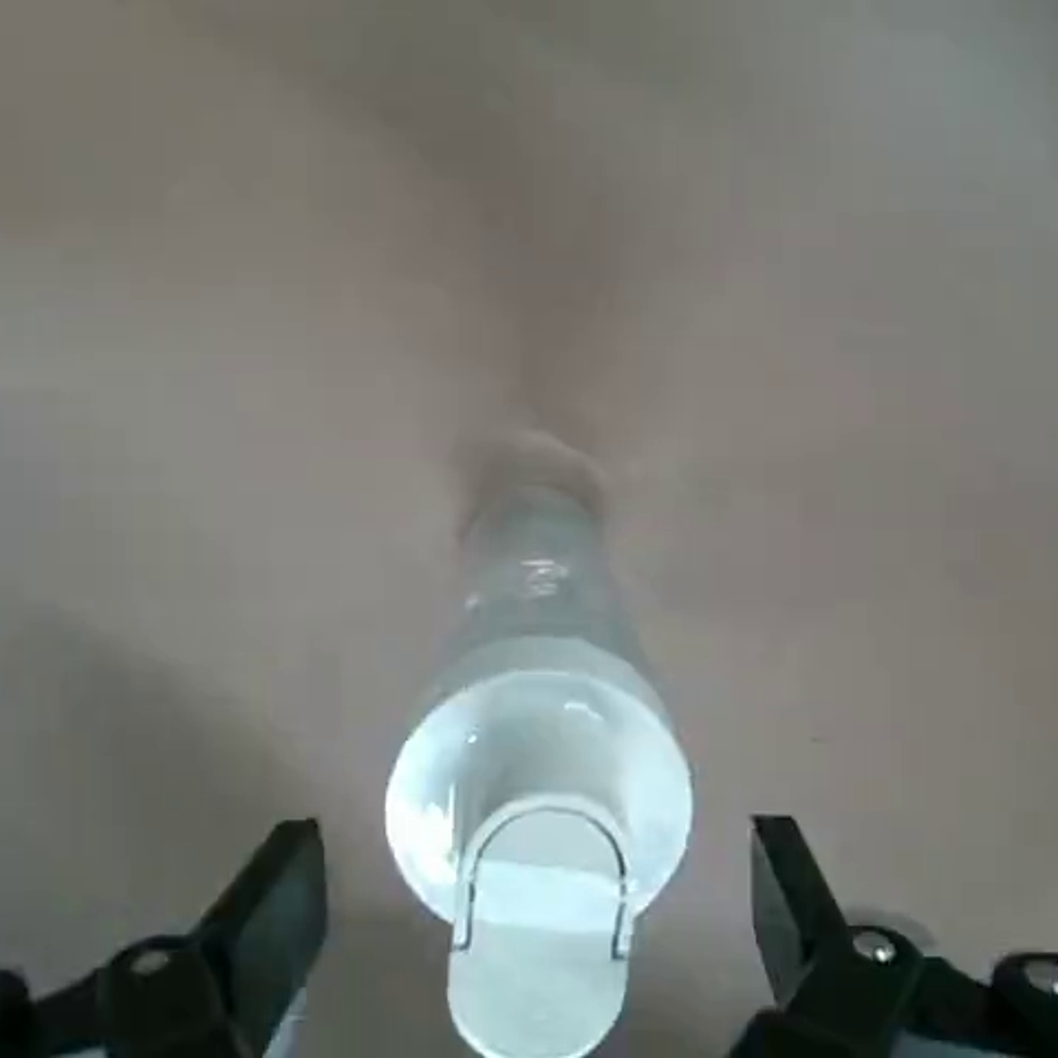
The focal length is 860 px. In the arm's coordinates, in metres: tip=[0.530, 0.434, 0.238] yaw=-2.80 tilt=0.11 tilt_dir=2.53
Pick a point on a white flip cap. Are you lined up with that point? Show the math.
White flip cap: pixel (536, 981)
Spot straight below the gripper: (544, 831)
Gap right in the picture ≈ -0.002 m
Gap up in the picture ≈ -0.012 m
Picture right, in the arm's axes = (cos(yaw), sin(yaw)) = (cos(-2.80), sin(-2.80)) = (-0.942, -0.335)
Picture up, in the arm's axes = (-sin(yaw), cos(yaw)) = (0.335, -0.942)
Move = gap right × picture right + gap up × picture up = -0.002 × (-0.942, -0.335) + (-0.012) × (0.335, -0.942) = (-0.002, 0.012) m
Target = tip + move = (0.530, 0.434) + (-0.002, 0.012) = (0.528, 0.446) m
Length of the move = √((-0.002)² + 0.012²) = 0.012 m
Lined up (within 0.02 m)? 0.012 < 0.02, so yes
